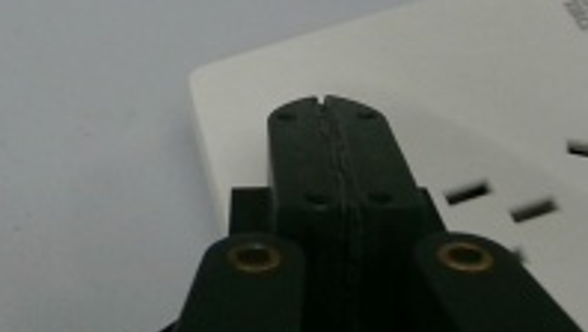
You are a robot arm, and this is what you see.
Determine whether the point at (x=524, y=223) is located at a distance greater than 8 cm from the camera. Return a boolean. true
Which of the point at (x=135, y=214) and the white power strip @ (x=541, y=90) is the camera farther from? the point at (x=135, y=214)
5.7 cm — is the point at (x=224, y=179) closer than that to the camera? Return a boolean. false
